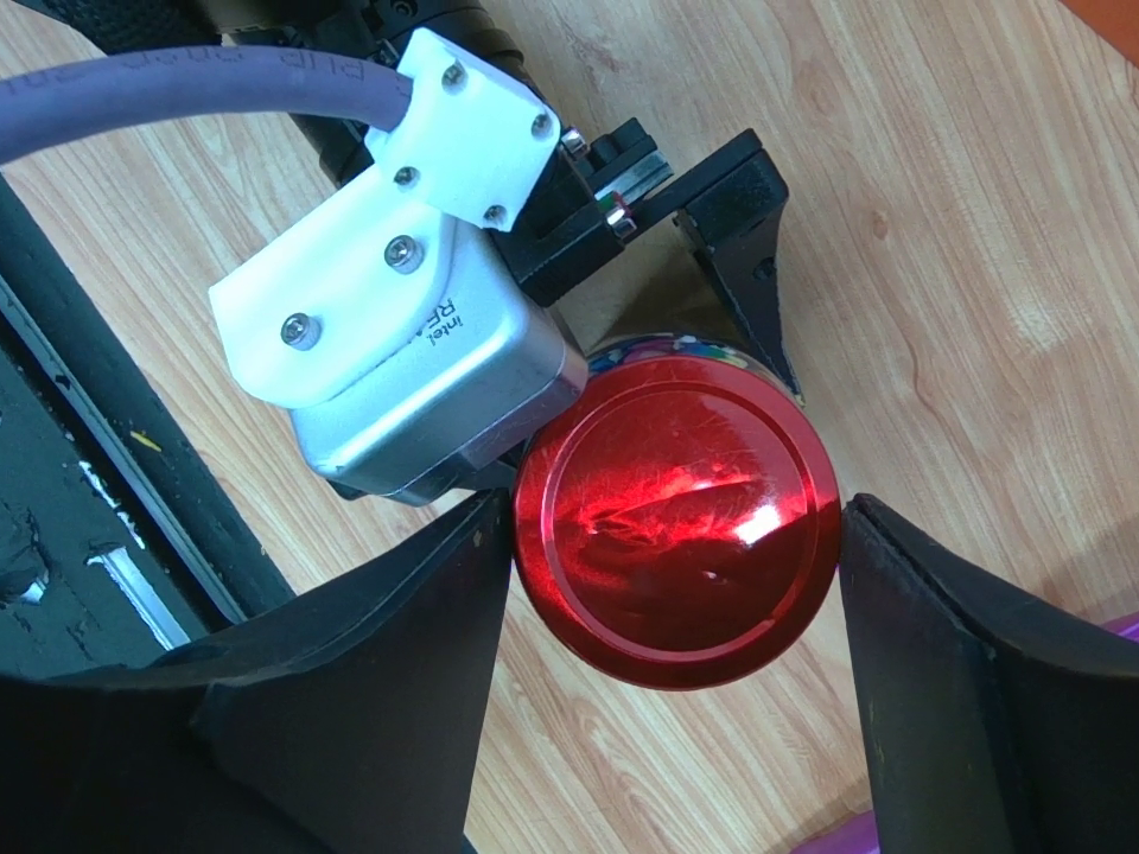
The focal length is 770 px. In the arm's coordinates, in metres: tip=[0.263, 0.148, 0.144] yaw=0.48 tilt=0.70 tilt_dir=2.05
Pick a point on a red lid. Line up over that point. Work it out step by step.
Red lid: pixel (676, 488)
Going straight down, the gripper lands at: (666, 512)
Error right in the picture ≈ 0.002 m
Error up in the picture ≈ 0.008 m
Picture right, in the arm's axes = (cos(yaw), sin(yaw)) = (cos(0.48), sin(0.48)) = (0.887, 0.462)
Picture up, in the arm's axes = (-sin(yaw), cos(yaw)) = (-0.462, 0.887)
Move = error right · picture right + error up · picture up = 0.002 · (0.887, 0.462) + 0.008 · (-0.462, 0.887) = (-0.002, 0.008) m
Goal = tip + move = (0.263, 0.148) + (-0.002, 0.008) = (0.261, 0.156) m
Length of the move = √((-0.002)² + 0.008²) = 0.008 m
Lined up before moving (within 0.02 m)? 0.008 < 0.02, so yes
